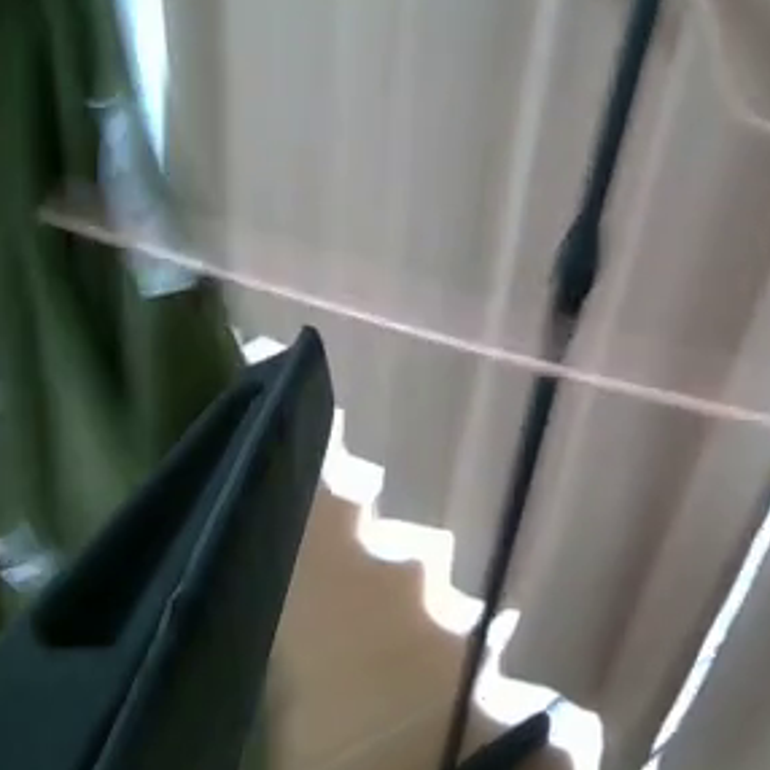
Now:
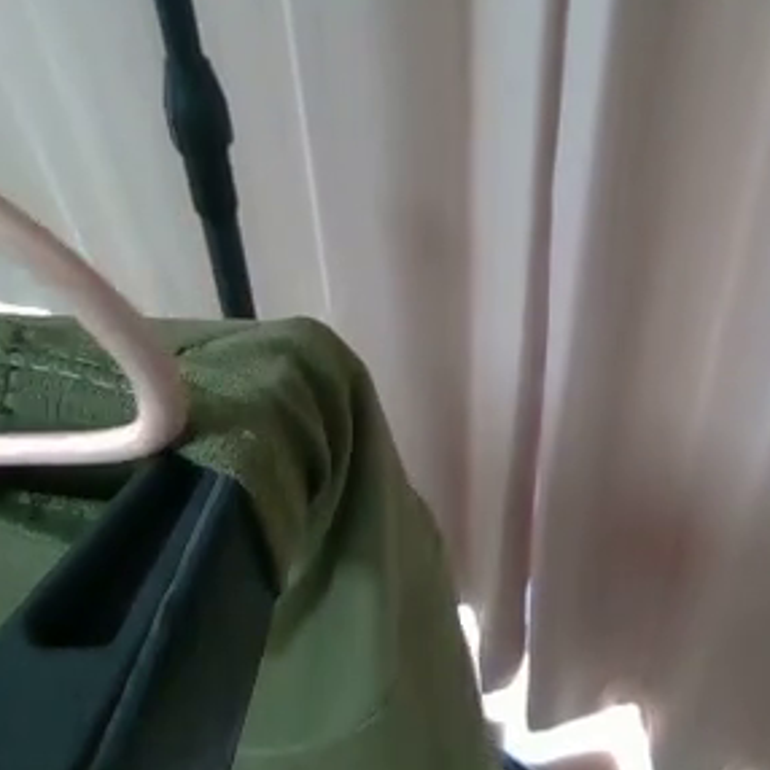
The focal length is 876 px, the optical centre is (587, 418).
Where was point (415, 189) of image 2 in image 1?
[691, 356]
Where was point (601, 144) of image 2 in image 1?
out of view
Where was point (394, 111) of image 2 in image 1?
[699, 292]
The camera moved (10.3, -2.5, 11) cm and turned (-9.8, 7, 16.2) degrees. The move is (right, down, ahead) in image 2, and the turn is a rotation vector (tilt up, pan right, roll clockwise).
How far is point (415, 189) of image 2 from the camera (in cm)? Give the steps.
Same point in image 1: (691, 356)
Lens distortion: small
With the camera's turn undone = (691, 356) rotated by (9.8, -7, -16.2) degrees = (543, 192)
Parallax in x = 543 − 415 = 128 px
Pixels from centre = 543 − 587 = -44 px
Depth = (focal length × move right − pixels from centre × move ahead) / parallax = (876 × 10.3 − (-44) × 11) / 128 = (9022.8 − (-484)) / 128 = 9506.8 / 128 = 74.3 cm
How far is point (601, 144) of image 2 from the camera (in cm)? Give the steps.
Same point in image 1: out of view, so can't triangulate
Estimated depth ≈ 54.4 cm
